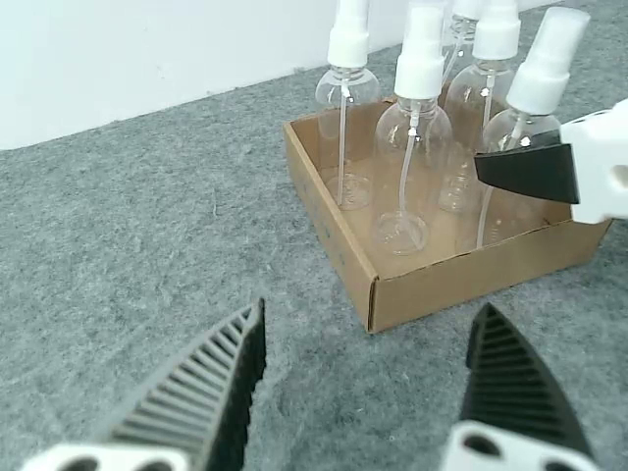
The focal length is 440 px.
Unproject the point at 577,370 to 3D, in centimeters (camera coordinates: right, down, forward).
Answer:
(12.6, 6.3, 21.1)

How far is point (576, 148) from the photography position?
0.533 feet

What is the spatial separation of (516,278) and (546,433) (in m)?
0.176

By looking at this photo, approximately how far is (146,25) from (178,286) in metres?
0.242

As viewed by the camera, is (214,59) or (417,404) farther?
(214,59)

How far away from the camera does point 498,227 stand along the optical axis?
24.4 cm

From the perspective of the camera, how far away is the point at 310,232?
282 millimetres

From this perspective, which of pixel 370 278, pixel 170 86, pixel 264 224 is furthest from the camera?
pixel 170 86

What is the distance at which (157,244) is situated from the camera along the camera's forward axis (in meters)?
0.287

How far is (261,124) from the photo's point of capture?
370 mm

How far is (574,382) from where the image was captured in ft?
0.683

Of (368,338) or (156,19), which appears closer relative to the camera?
(368,338)

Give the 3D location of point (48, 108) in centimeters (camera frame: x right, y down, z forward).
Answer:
(-22.7, -11.2, 38.2)

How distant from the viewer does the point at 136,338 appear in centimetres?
24.4

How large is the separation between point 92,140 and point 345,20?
25.4cm

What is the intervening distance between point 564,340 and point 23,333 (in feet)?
0.958

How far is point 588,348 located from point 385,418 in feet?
0.348

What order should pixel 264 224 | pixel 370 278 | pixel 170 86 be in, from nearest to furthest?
pixel 370 278 → pixel 264 224 → pixel 170 86

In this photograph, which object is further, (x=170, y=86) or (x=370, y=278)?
(x=170, y=86)

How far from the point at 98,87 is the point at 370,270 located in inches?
12.47

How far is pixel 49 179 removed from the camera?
0.345 m

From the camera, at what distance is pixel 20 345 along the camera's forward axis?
248 millimetres

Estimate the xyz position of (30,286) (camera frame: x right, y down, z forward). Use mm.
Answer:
(-174, 29, 273)
